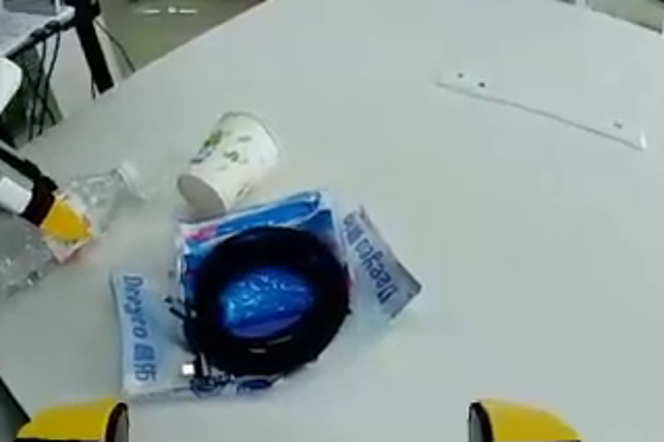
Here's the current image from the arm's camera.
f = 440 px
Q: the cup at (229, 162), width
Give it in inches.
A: It measures about 2.2 in.
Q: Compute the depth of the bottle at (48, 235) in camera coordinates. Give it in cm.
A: Around 33.2 cm.
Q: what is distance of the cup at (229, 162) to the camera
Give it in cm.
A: 36.5 cm, roughly.
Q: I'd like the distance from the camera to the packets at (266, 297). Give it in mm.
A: Its depth is about 301 mm.
